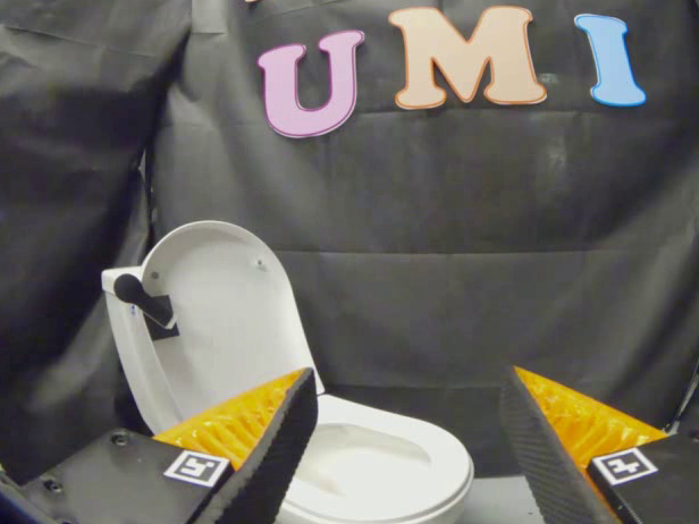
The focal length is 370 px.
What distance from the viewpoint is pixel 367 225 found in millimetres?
865

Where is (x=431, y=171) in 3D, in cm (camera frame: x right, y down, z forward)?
(17.9, -22.9, 78.5)

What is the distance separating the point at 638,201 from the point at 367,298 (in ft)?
2.305

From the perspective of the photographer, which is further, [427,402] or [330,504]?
[427,402]

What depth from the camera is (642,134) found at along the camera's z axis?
595 millimetres

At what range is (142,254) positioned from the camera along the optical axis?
91.3 cm

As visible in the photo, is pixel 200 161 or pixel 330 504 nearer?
pixel 330 504

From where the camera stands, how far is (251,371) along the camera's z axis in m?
0.677

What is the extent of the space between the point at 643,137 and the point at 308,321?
0.980 metres

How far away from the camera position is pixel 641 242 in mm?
657

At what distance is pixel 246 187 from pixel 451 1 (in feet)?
2.466

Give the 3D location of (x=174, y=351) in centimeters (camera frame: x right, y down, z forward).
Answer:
(-28.8, 16.7, 54.0)

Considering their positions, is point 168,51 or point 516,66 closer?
point 516,66

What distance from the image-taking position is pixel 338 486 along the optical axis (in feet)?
1.774

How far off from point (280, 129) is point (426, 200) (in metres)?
0.422

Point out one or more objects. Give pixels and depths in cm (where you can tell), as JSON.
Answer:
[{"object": "pale floor strip", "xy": [500, 513]}, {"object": "small white toilet", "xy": [376, 479], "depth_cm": 53.9}]

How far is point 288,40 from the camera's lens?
0.816 meters

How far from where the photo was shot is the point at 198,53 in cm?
87.7
